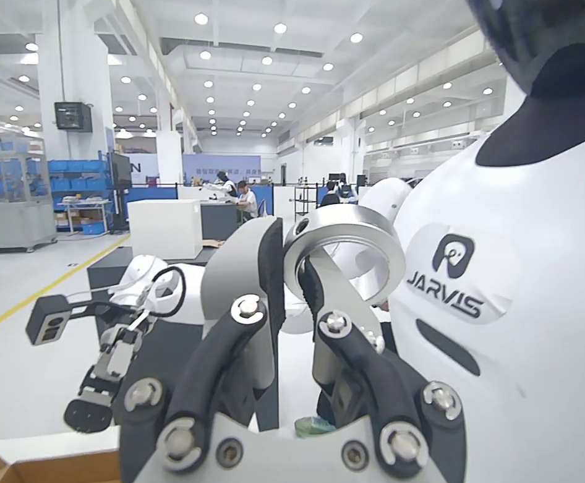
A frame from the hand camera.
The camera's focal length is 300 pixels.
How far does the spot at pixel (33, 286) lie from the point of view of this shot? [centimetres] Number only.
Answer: 346.6
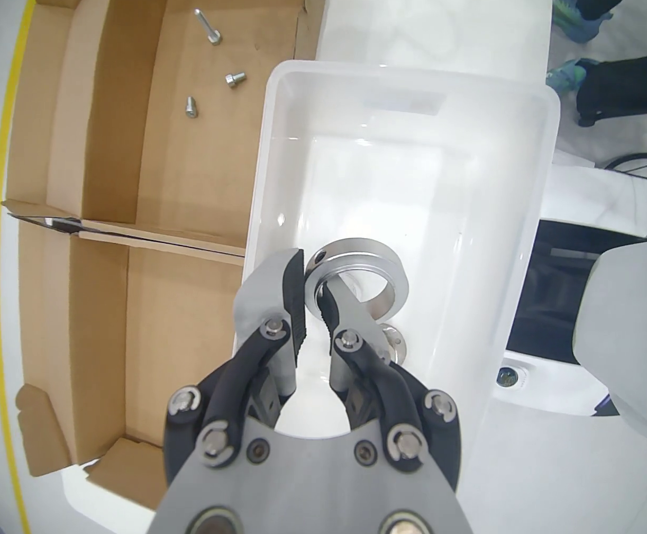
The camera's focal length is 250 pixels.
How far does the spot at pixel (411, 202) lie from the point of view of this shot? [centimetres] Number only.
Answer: 26.5
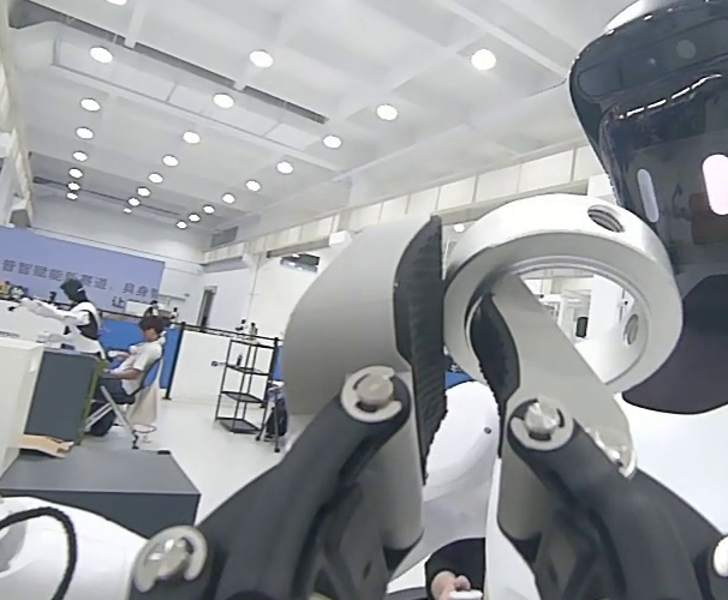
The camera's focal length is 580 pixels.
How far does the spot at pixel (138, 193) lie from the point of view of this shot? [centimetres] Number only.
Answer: 760.1
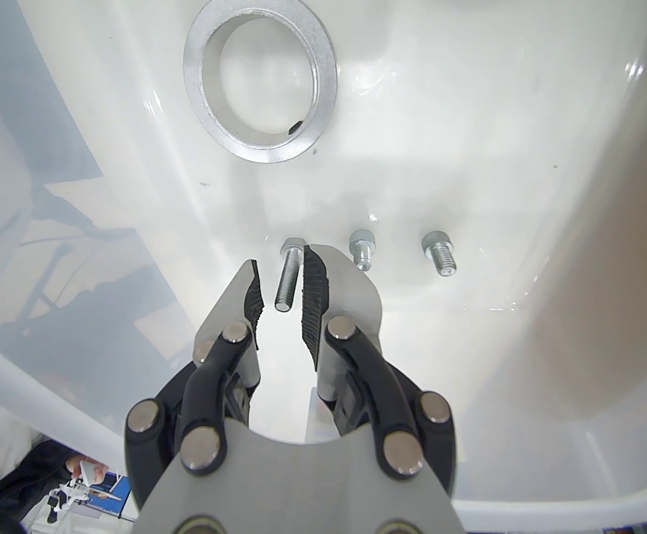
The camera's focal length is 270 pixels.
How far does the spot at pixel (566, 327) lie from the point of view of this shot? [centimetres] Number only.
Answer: 12.9
